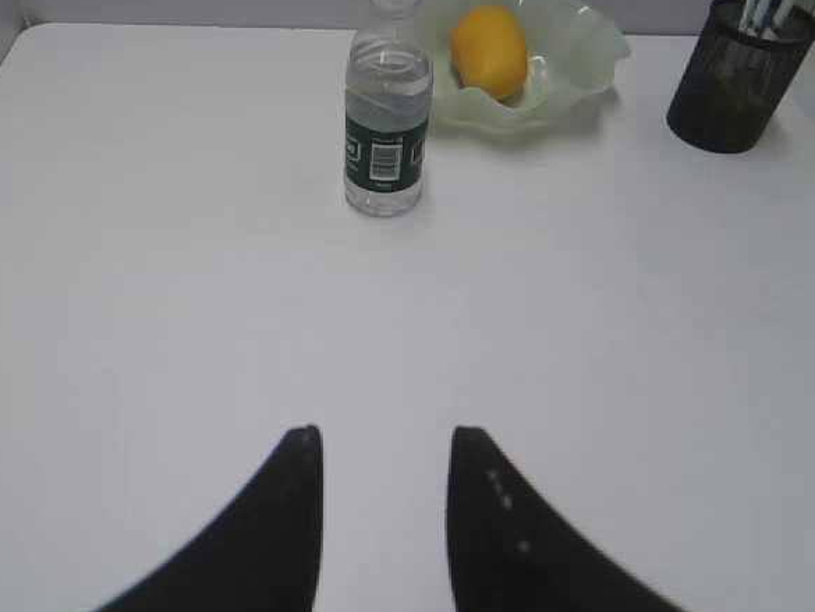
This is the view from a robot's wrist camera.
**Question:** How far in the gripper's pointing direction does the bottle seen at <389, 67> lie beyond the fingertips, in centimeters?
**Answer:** The remaining forward travel before the fingers are even with the bottle seen at <389, 67> is 35.3cm.

